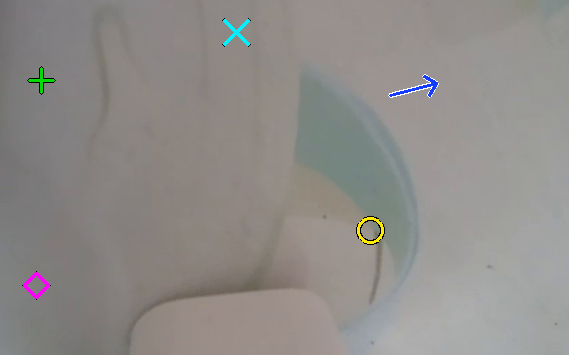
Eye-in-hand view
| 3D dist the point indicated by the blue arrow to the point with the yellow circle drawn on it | 1.2 inches |
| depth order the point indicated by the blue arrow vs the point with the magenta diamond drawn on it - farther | the point indicated by the blue arrow |
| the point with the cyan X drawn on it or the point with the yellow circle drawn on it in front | the point with the cyan X drawn on it |
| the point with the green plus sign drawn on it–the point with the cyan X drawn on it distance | 1.2 inches |
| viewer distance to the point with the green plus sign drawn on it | 2.6 inches |
